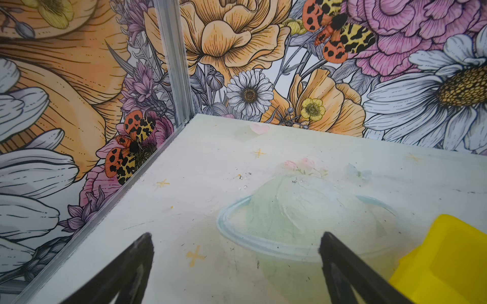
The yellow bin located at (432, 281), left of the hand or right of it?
right
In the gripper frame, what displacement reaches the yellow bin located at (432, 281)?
right: 15.1 cm / down: 5.8 cm / forward: 1.2 cm
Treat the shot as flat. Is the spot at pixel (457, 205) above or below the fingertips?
above
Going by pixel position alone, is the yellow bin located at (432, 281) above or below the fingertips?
below
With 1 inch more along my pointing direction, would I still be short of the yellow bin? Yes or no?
no
